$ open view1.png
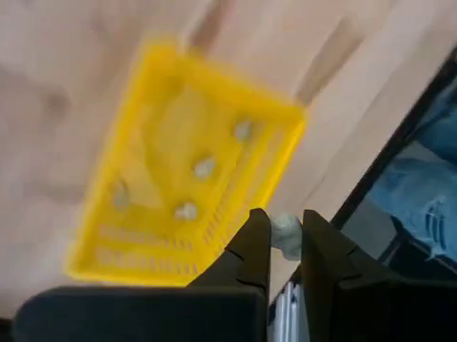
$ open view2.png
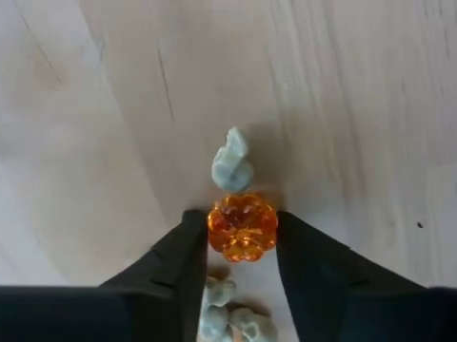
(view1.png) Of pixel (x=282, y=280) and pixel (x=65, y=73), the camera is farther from pixel (x=282, y=280).
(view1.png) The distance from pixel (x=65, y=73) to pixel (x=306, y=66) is 18 cm.
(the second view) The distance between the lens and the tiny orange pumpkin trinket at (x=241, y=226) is 9 cm.
